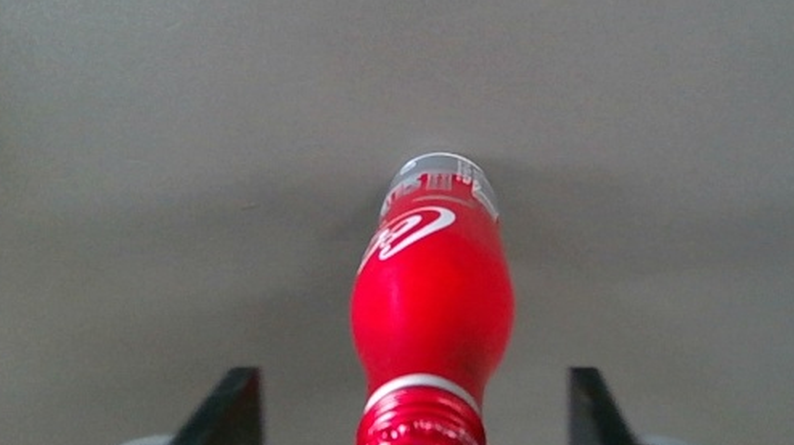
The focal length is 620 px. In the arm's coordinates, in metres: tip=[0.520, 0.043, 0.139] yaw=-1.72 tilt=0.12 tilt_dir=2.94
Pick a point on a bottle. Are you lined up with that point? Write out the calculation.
Bottle: at (431, 301)
Going straight down, the gripper lands at: (407, 387)
Error right in the picture: about 0.007 m
Error up in the picture: about 0.020 m
Picture right, in the arm's axes = (cos(yaw), sin(yaw)) = (cos(-1.72), sin(-1.72)) = (-0.149, -0.989)
Picture up, in the arm's axes = (-sin(yaw), cos(yaw)) = (0.989, -0.149)
Move = error right * picture right + error up * picture up = 0.007 * (-0.149, -0.989) + 0.020 * (0.989, -0.149) = (0.019, -0.010) m
New position = tip + move = (0.520, 0.043) + (0.019, -0.010) = (0.539, 0.033) m
Length of the move = sqrt(0.019^2 + (-0.010)^2) = 0.021 m
Lined up (within 0.02 m)? 0.021 >= 0.02, so no
